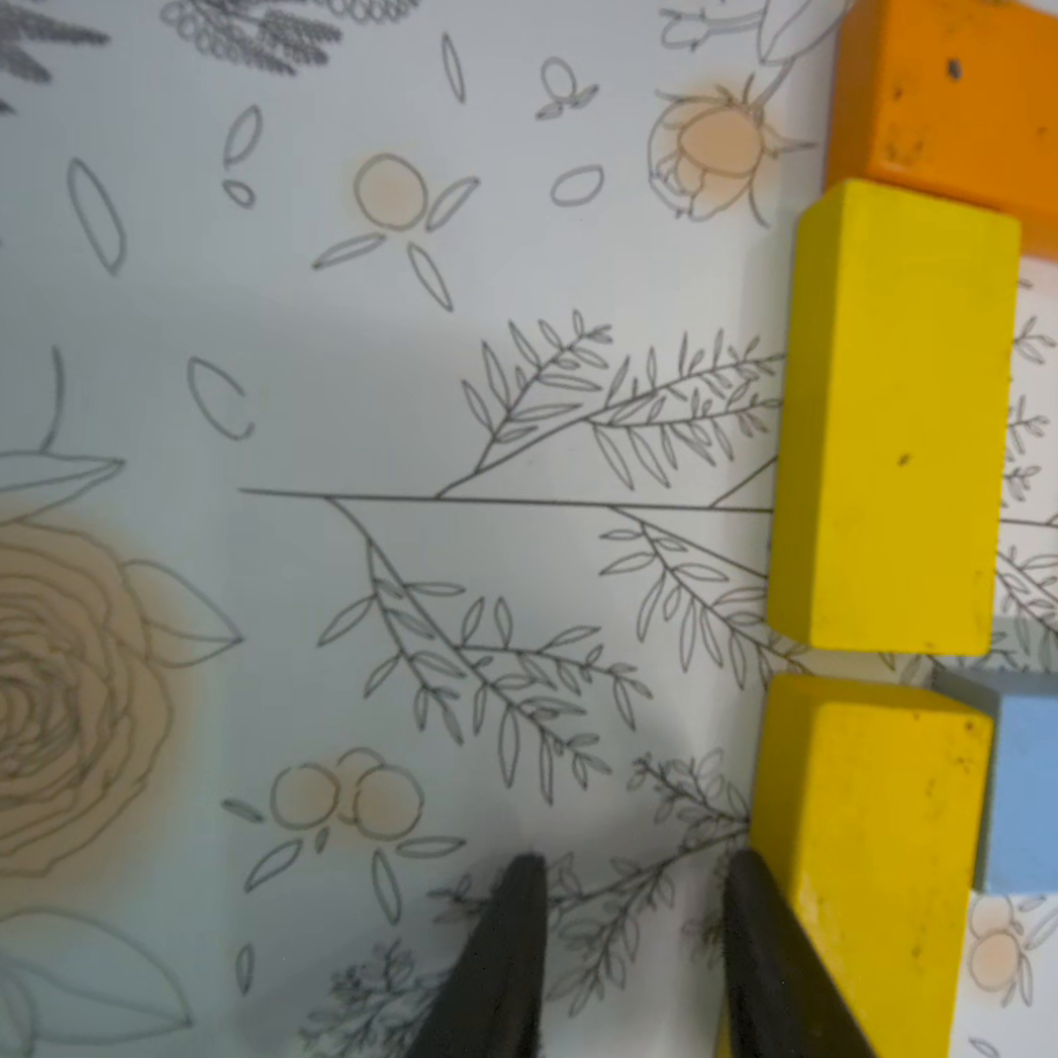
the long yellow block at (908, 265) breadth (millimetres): 31
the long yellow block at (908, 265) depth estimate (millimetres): 95
